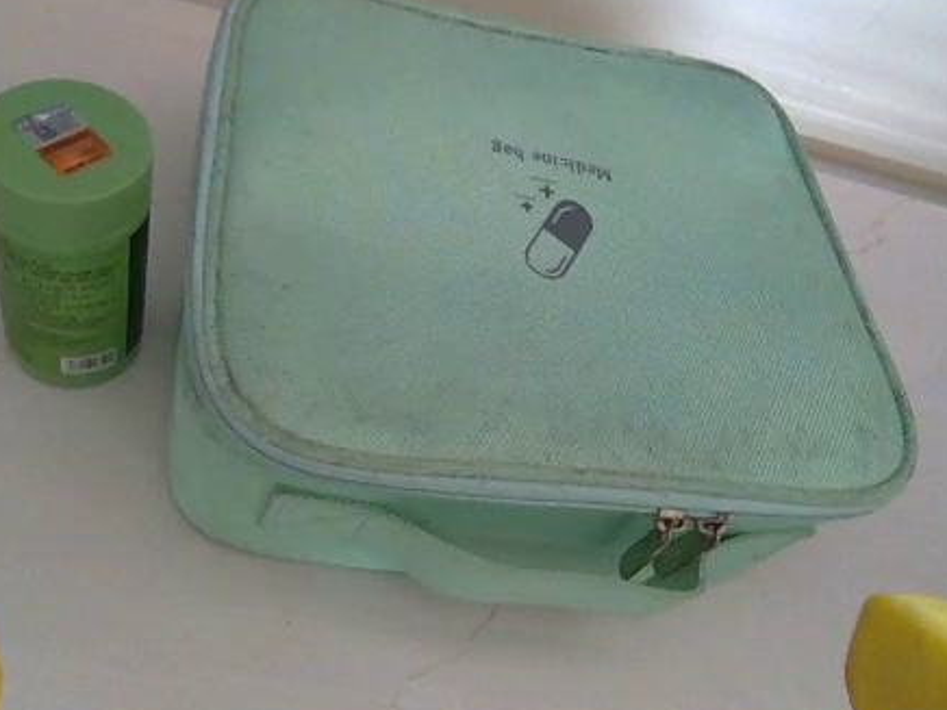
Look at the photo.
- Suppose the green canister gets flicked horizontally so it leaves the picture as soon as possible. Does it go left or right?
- left
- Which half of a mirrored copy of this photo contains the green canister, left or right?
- right
